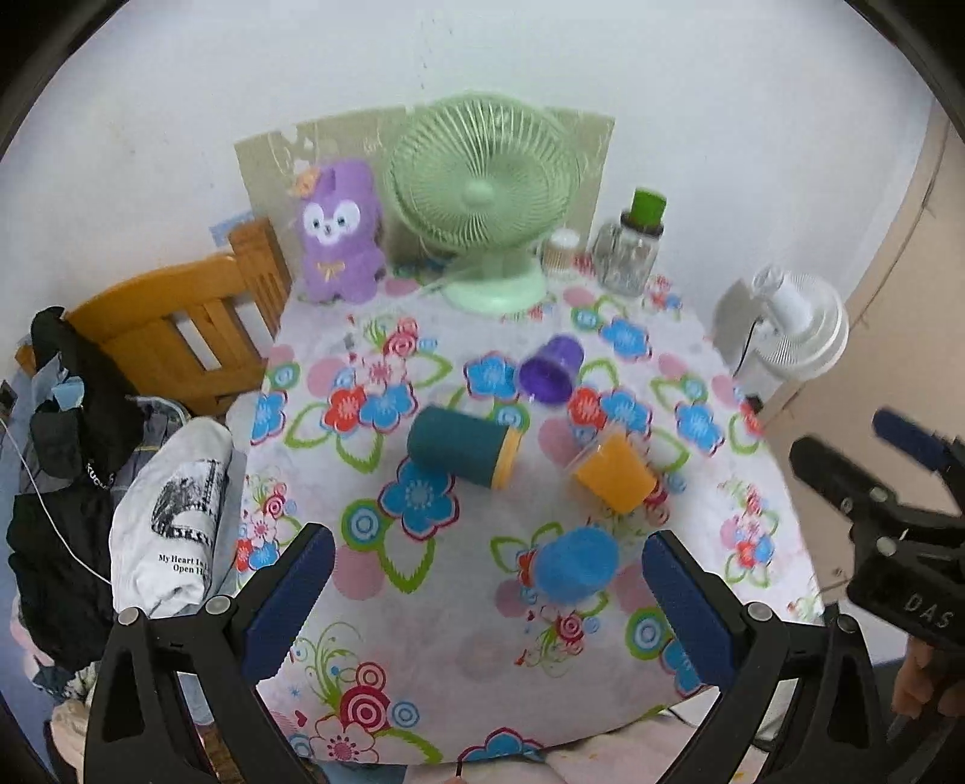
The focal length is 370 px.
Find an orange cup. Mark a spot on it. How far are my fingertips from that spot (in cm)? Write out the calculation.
Where the fingertips would meet: pixel (485, 517), depth ≈ 13.1 cm
Orange cup: pixel (616, 474), depth ≈ 34.9 cm
Forward = object depth - fingertip depth = 34.9 - 13.1 = 21.8 cm
Right of the fingertips ≈ 12.9 cm
Down from the fingertips ≈ 1.8 cm
Distance = √(forward² + right² + down²) = √(21.8² + 12.9² + 1.8²) = 25.4 cm
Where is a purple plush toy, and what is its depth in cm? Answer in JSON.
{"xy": [341, 233], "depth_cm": 45.8}
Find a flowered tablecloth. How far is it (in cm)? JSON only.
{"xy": [459, 634], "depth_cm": 31.0}
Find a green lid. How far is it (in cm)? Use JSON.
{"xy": [649, 208], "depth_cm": 45.0}
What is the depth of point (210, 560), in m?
0.410
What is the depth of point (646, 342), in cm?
53.0
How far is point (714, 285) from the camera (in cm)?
75.9
